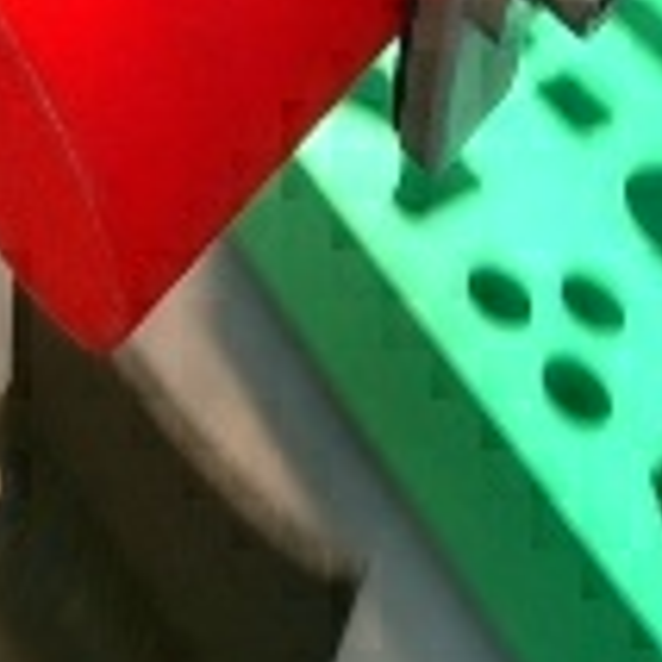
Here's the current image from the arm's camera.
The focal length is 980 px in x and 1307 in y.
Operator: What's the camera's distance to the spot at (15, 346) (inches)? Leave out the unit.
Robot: 11.2
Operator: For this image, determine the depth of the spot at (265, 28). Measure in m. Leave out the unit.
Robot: 0.104
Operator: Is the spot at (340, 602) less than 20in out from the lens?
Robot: Yes
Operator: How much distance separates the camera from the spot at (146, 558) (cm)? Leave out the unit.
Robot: 26.9
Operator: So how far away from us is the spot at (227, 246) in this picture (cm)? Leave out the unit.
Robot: 36.4
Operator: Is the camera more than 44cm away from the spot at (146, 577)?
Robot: No
